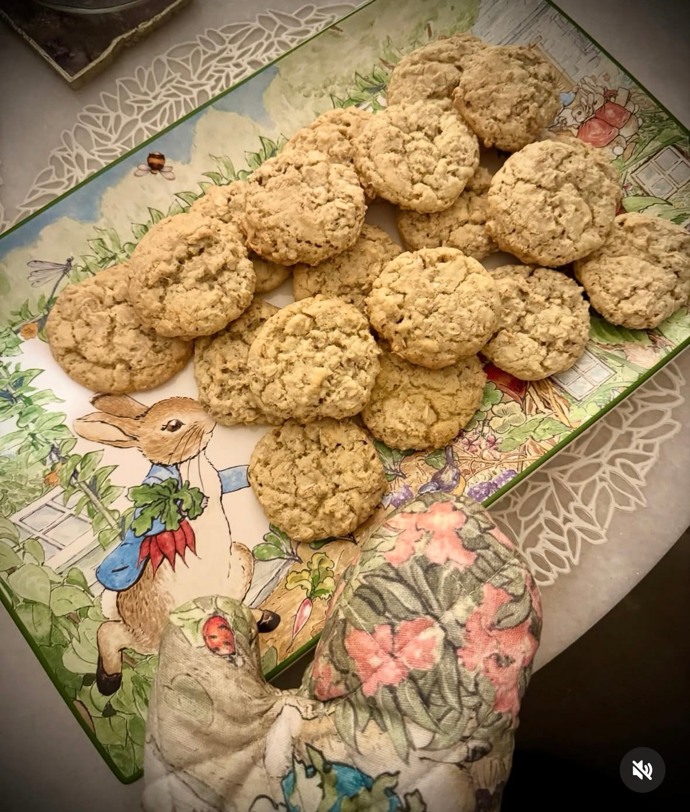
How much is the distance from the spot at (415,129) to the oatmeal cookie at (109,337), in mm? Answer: 184 mm.
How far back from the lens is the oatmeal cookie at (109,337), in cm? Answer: 41.8 cm.
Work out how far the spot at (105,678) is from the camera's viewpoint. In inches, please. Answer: 15.2 in.
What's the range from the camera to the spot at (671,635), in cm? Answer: 44.6 cm.
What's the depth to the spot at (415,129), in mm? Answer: 413 mm.
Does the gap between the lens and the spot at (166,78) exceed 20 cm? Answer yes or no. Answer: Yes.
